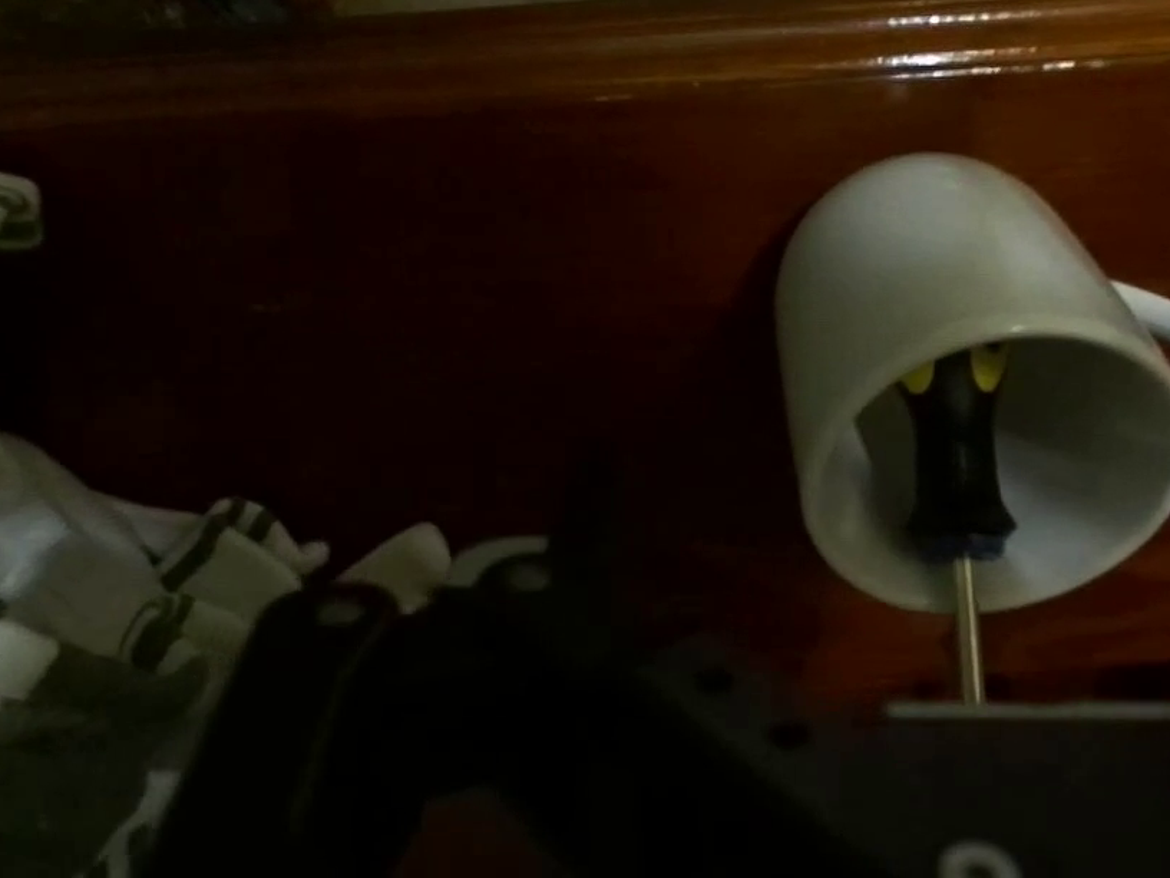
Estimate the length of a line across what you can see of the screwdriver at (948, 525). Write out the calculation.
Real size: about 2.4 cm
Edges: (906, 528), (1012, 522)
Size in the image = sqrt((1012 - 906)^2 + (528 - 522)^2) = 106 px
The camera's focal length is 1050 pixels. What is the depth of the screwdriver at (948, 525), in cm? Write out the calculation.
Distance from the camera = focal length * real size / size in the image = 1050 * 2.4 / 106 = 23.8 cm
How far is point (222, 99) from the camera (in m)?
0.268
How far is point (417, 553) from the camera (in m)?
0.344
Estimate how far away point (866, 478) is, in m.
0.252
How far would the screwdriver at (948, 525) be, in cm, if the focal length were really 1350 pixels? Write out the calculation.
Distance from the camera = focal length * real size / size in the image = 1350 * 2.4 / 106 = 30.6 cm
